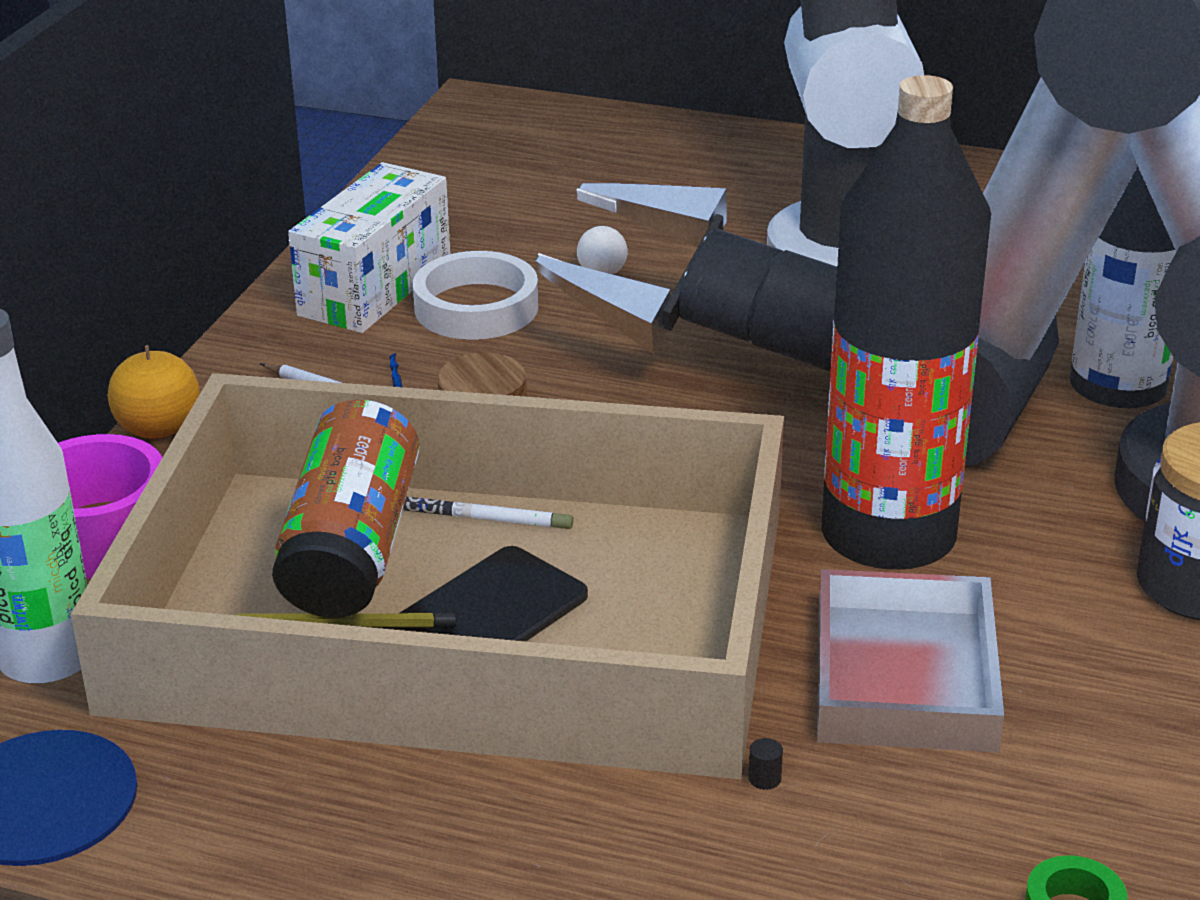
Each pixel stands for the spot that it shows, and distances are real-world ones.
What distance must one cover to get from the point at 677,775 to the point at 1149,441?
0.427 meters

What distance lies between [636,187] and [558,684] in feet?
1.628

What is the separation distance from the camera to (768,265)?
1453 millimetres

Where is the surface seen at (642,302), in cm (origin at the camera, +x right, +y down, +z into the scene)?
(3.0, -10.3, 145.2)

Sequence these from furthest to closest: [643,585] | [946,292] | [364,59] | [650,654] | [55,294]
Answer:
[364,59] → [55,294] → [643,585] → [946,292] → [650,654]

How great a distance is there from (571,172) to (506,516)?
524 mm

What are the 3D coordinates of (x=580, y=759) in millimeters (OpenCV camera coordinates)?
(-11, 174, 1168)

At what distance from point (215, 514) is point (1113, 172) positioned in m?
0.614

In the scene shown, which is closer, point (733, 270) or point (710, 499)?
point (710, 499)

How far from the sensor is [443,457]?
137.4 cm

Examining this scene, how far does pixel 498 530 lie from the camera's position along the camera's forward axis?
53.21 inches

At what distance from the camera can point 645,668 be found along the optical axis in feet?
3.688

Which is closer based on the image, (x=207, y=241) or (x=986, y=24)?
(x=986, y=24)

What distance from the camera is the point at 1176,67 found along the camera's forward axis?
3.900 ft

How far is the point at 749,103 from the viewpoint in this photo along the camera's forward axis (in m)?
1.876

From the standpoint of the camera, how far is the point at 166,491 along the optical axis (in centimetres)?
127.3

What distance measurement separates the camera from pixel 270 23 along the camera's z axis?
197.8 centimetres
